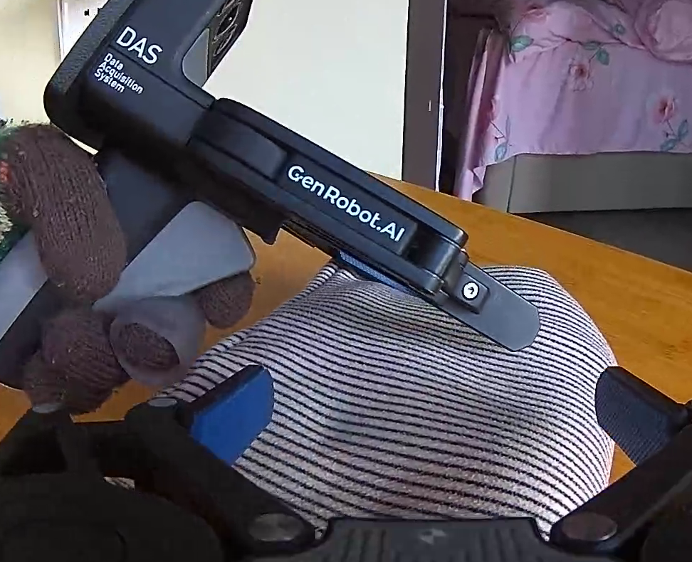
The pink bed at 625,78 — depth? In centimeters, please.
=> It's 120.4 centimeters away.
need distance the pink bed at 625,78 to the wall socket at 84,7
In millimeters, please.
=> Somewhere around 1291 millimeters.
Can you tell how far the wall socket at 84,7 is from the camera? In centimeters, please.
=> Depth: 48.2 centimeters.
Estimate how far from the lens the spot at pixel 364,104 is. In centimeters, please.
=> Somewhere near 56.9 centimeters.
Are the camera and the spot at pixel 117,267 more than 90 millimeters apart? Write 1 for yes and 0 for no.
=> 1
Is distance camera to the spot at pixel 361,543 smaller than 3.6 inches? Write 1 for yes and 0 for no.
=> 1
